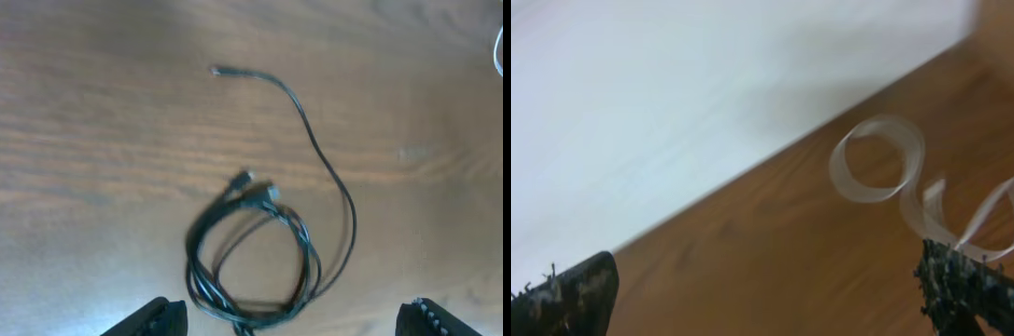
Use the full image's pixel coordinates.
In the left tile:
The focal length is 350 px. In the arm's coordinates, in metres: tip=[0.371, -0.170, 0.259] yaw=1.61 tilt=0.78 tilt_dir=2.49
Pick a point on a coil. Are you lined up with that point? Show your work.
Coil: at (253, 254)
Spot straight below the gripper: (136, 261)
Gap right in the image ≈ 0.118 m
Gap up in the image ≈ 0.004 m
Image right, in the arm's axes = (cos(yaw), sin(yaw)) = (cos(1.61), sin(1.61)) = (-0.039, 0.999)
Image up, in the arm's axes = (-sin(yaw), cos(yaw)) = (-0.999, -0.039)
Move = gap right × image right + gap up × image up = 0.118 × (-0.039, 0.999) + 0.004 × (-0.999, -0.039) = (-0.009, 0.118) m
New position = tip + move = (0.371, -0.170) + (-0.009, 0.118) = (0.362, -0.052) m
Length of the move = √((-0.009)² + 0.118²) = 0.118 m
Lined up (within 0.02 m)? 0.118 ≥ 0.02, so no
